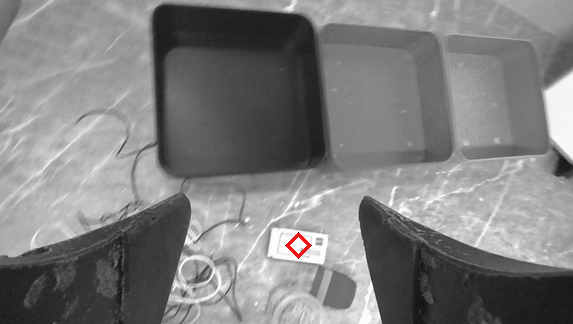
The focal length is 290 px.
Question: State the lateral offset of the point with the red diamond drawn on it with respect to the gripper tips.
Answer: 0.8 in right

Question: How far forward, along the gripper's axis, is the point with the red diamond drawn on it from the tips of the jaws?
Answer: 2.7 in

